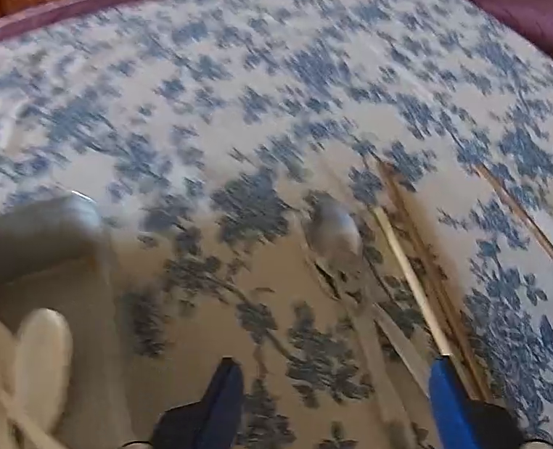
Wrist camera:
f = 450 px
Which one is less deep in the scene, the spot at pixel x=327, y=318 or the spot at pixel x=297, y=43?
spot at pixel x=327, y=318

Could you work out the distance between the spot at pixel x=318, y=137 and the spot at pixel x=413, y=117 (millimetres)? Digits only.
88

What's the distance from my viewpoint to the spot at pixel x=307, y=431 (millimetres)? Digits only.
186

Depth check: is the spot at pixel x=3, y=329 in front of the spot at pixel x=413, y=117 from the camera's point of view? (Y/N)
Y

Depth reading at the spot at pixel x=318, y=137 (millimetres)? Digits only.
333

